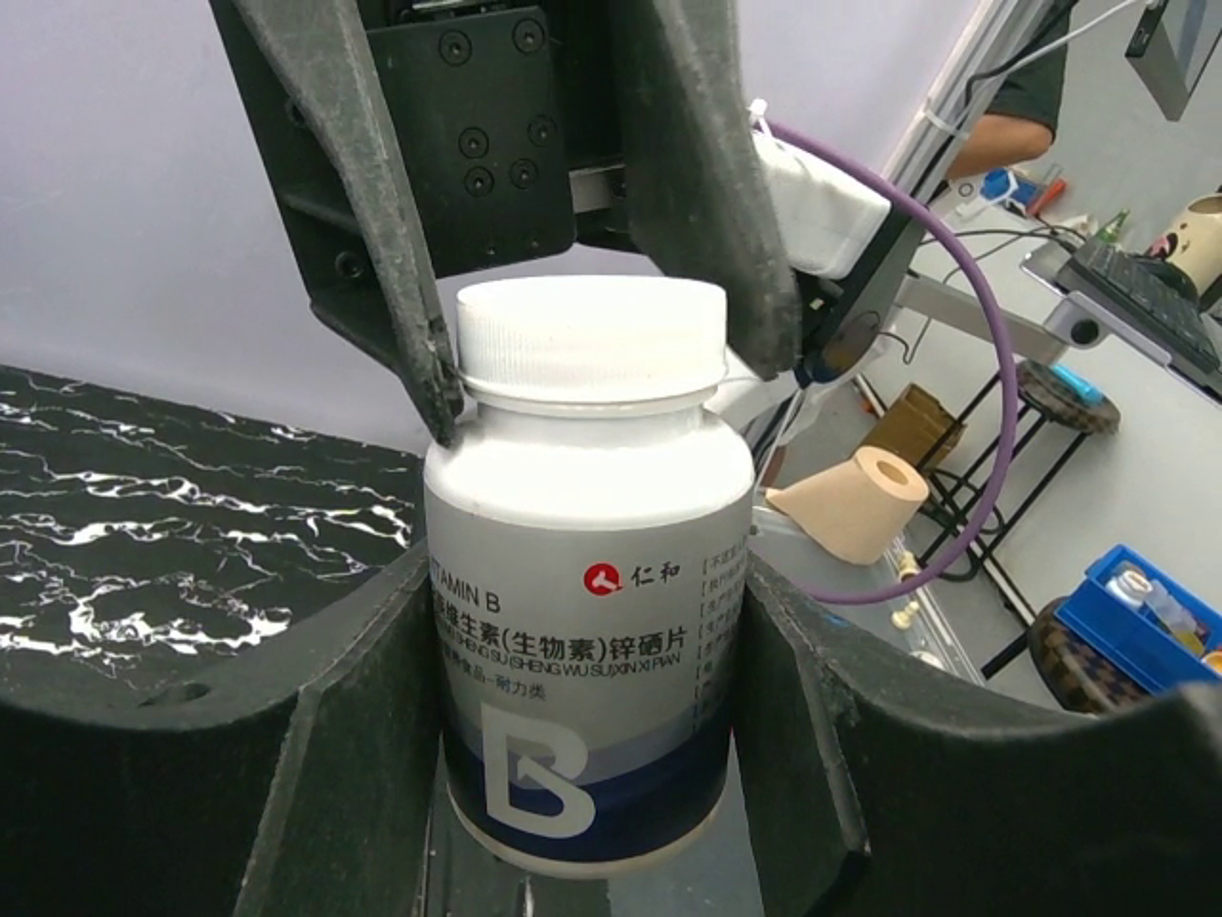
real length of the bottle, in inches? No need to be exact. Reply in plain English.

It measures roughly 4 in.

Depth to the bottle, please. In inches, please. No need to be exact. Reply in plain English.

That's 4 in.

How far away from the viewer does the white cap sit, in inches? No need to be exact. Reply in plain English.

4 in or so.

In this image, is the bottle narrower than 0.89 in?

No

